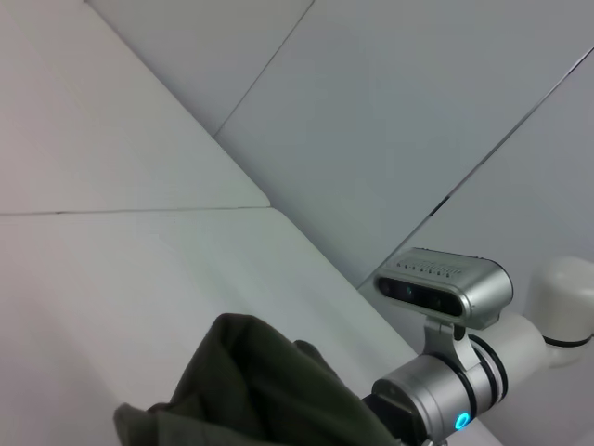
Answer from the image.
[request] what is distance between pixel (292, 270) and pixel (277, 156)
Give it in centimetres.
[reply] approx. 28.5 cm
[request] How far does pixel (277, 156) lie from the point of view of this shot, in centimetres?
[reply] approx. 103.0 cm
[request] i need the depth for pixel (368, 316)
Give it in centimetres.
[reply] approx. 88.2 cm
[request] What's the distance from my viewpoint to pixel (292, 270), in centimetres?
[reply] approx. 82.1 cm
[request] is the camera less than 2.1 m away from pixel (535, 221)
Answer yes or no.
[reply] yes
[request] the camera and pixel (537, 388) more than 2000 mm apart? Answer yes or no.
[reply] no
